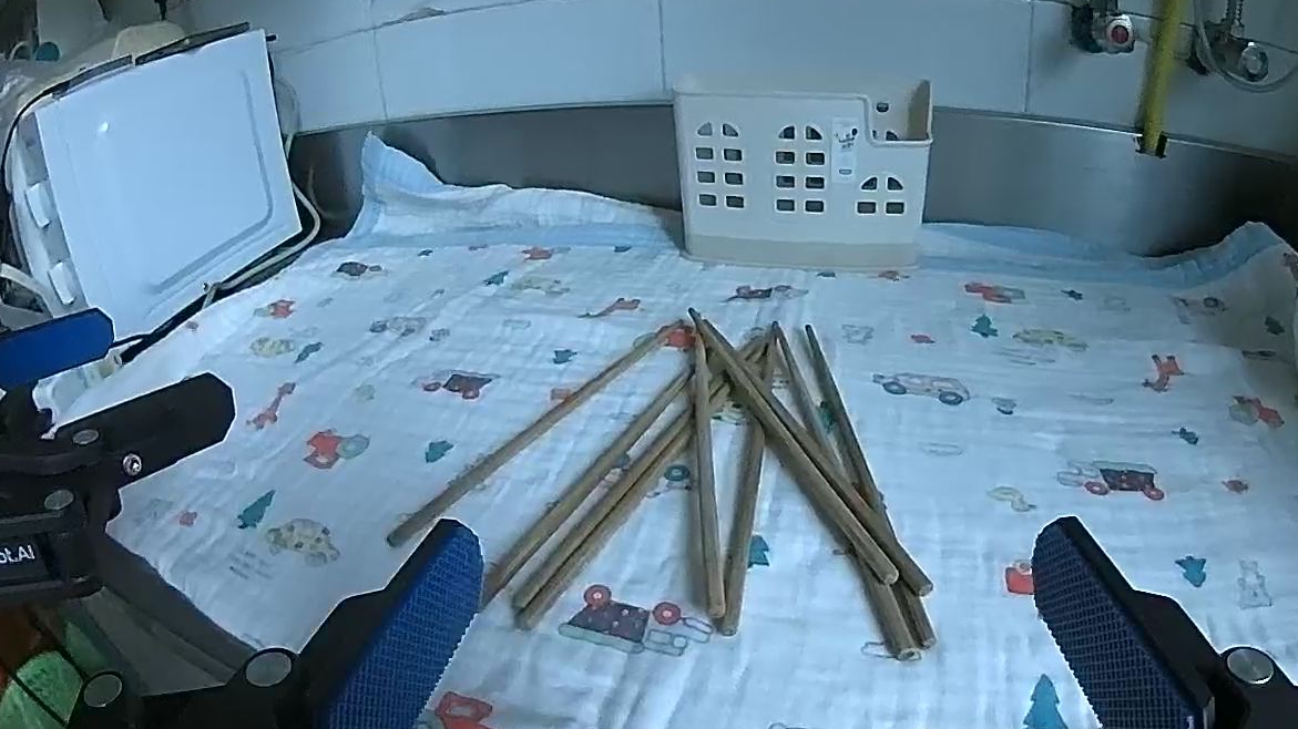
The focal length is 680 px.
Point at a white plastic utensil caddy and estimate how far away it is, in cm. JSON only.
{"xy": [787, 177], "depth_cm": 49.9}
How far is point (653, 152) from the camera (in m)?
0.609
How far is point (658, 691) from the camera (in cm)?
22.0
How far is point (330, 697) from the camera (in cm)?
6.0
